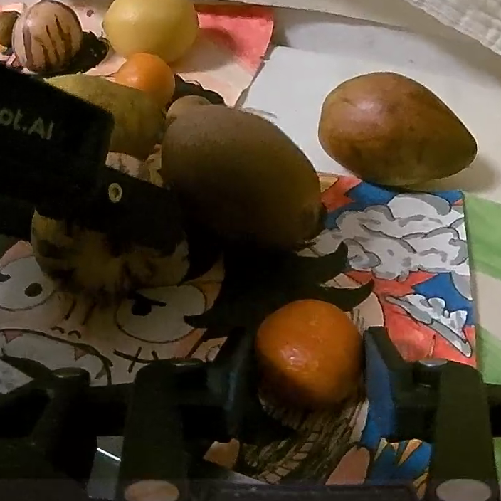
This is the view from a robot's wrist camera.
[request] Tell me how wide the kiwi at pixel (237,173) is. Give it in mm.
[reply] 59
